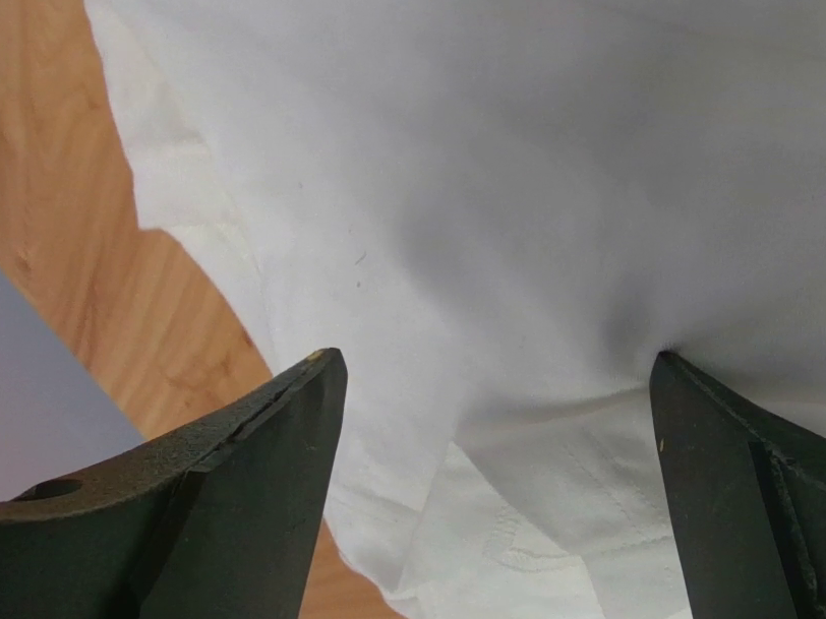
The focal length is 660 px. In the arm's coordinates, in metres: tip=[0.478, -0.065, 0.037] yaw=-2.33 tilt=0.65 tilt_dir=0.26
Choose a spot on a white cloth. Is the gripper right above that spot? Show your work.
White cloth: at (607, 142)
Where the gripper would land: (525, 344)
Error right in the image ≈ 0.014 m
Error up in the image ≈ 0.051 m
Image right, in the arm's axes = (cos(yaw), sin(yaw)) = (cos(-2.33), sin(-2.33)) = (-0.688, -0.725)
Image up, in the arm's axes = (-sin(yaw), cos(yaw)) = (0.725, -0.688)
Move = error right * image right + error up * image up = 0.014 * (-0.688, -0.725) + 0.051 * (0.725, -0.688) = (0.027, -0.045) m
New position = tip + move = (0.478, -0.065) + (0.027, -0.045) = (0.505, -0.110) m
Length of the move = sqrt(0.027^2 + (-0.045)^2) = 0.052 m
Lined up (within 0.02 m)? 0.052 >= 0.02, so no
